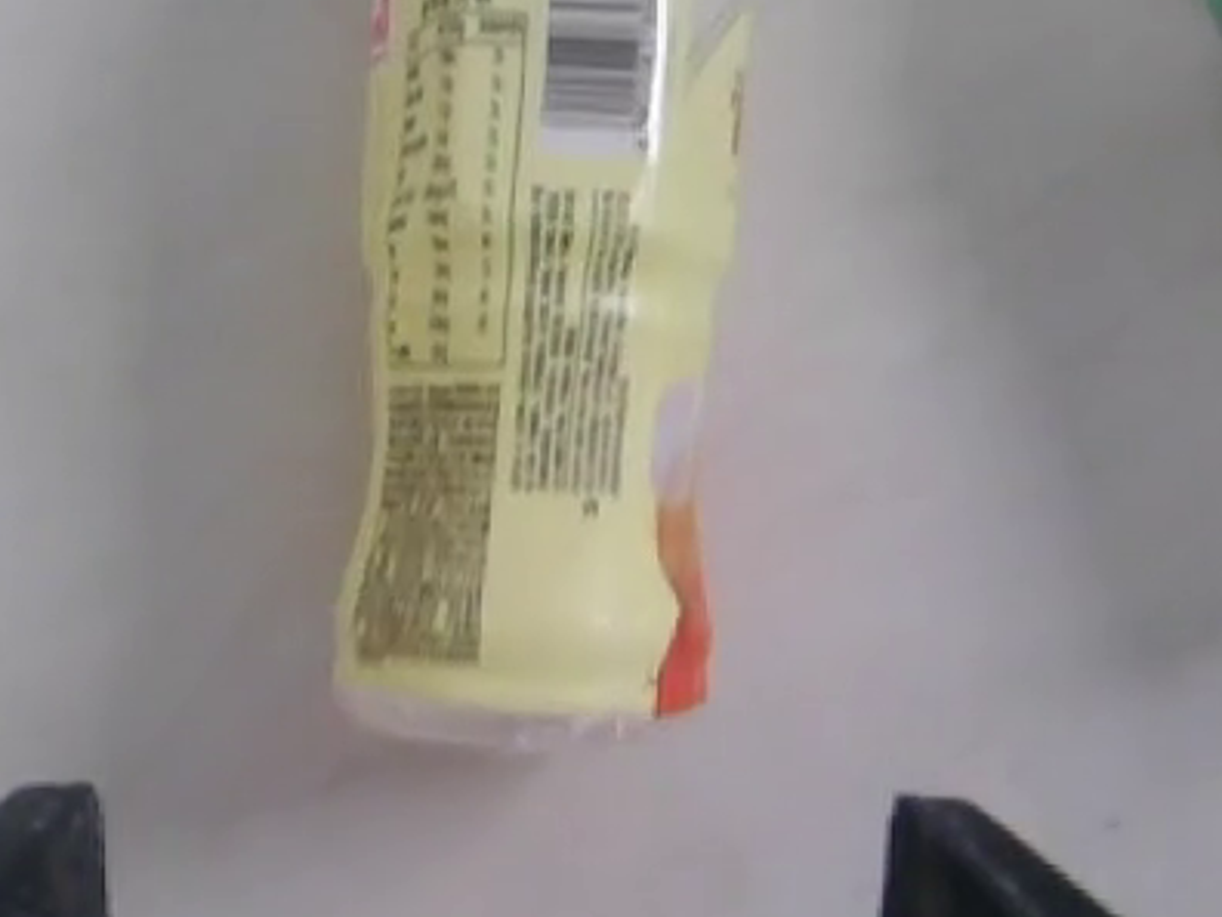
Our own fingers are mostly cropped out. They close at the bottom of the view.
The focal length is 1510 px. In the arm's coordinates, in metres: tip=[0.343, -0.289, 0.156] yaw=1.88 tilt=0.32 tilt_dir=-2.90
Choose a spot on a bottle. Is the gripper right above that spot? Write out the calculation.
Bottle: pixel (566, 20)
Spot straight below the gripper: (487, 681)
Error right in the image: about 0.013 m
Error up in the image: about 0.102 m
Image right, in the arm's axes = (cos(yaw), sin(yaw)) = (cos(1.88), sin(1.88)) = (-0.304, 0.953)
Image up, in the arm's axes = (-sin(yaw), cos(yaw)) = (-0.953, -0.304)
Move = error right * image right + error up * image up = 0.013 * (-0.304, 0.953) + 0.102 * (-0.953, -0.304) = (-0.101, -0.019) m
Target = tip + move = (0.343, -0.289) + (-0.101, -0.019) = (0.242, -0.308) m
Distance to move = sqrt((-0.101)^2 + (-0.019)^2) = 0.103 m
Lined up (within 0.02 m)? 0.103 >= 0.02, so no
